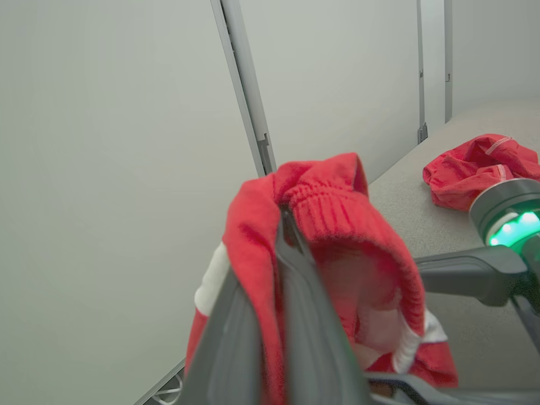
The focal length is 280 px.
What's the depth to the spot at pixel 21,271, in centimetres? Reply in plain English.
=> Somewhere near 45.0 centimetres.
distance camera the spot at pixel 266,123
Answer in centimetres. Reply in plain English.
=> Estimated at 74.6 centimetres.
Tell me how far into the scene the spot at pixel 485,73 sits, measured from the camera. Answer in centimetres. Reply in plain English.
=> The camera is 116.0 centimetres from the spot at pixel 485,73.
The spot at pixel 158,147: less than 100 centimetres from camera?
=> Yes
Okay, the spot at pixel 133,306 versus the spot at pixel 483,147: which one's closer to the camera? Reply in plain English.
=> The spot at pixel 483,147 is closer.
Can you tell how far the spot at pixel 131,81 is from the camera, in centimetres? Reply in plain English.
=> The spot at pixel 131,81 sits about 50.9 centimetres away.
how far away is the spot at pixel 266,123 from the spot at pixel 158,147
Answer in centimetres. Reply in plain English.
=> approx 30.2 centimetres
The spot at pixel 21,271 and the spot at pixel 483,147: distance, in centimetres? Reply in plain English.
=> Looks like 78.0 centimetres.
